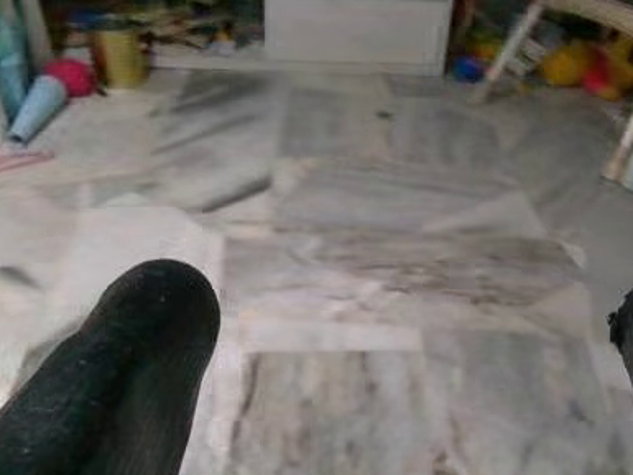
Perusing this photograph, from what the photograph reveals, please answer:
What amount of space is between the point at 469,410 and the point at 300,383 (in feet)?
0.933

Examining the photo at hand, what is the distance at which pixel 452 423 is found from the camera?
105.9cm

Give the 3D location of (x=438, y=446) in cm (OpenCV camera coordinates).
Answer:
(19.0, 32.6, 102.2)

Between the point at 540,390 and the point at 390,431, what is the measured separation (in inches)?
11.16

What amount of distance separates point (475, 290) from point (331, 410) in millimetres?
431

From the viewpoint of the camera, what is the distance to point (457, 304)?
1.295 metres

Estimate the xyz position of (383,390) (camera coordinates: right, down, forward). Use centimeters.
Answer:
(11.3, 25.7, 111.1)

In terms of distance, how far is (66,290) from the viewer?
130.4 cm

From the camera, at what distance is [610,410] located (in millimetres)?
1088

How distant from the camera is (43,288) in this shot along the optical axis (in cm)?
130.3

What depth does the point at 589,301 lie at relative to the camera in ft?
4.325

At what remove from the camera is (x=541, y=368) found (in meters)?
1.160

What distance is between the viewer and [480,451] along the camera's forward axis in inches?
39.96

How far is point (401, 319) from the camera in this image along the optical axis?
1.255 m

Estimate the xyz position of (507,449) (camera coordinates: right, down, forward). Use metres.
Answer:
(0.299, 0.333, 1.019)
